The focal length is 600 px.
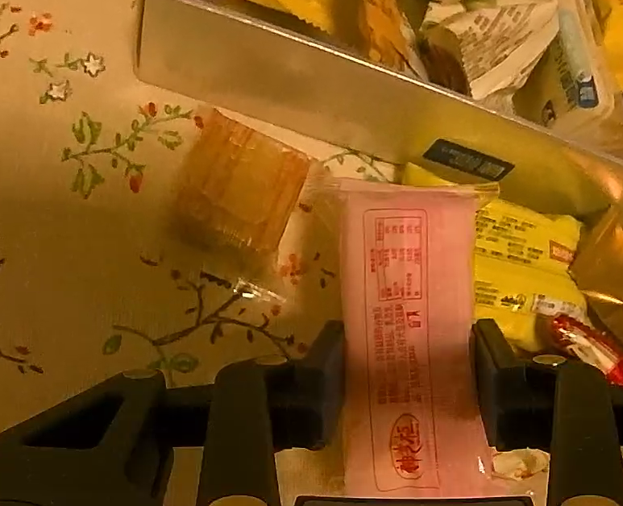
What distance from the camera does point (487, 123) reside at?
189mm

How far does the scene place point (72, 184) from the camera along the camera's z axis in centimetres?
18.2

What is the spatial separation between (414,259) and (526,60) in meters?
0.124

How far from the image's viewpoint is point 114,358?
16.7cm

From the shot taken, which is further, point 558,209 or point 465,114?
point 558,209

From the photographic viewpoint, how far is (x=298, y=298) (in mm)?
192

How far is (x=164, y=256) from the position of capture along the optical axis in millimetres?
183

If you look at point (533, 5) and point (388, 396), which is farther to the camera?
point (533, 5)

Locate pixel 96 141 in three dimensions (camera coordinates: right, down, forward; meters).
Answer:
(-0.072, -0.035, 0.189)

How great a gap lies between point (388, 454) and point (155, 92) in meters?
0.144

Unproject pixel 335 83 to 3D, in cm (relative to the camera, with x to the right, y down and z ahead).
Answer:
(0.7, -5.4, 18.7)

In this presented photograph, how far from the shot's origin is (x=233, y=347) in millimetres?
180

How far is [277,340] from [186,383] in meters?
0.032

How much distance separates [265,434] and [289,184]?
0.112m

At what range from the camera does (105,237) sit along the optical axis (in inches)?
7.07

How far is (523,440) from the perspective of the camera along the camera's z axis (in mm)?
100

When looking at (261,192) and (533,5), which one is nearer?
(261,192)

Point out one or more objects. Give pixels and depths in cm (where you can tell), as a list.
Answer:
- pink box (285, 72): 18.7 cm
- orange clear-wrapped snack (237, 189)
- pink snack packet (406, 326): 13.2 cm
- yellow packet (523, 262): 19.3 cm
- red wrapper (591, 342): 18.0 cm
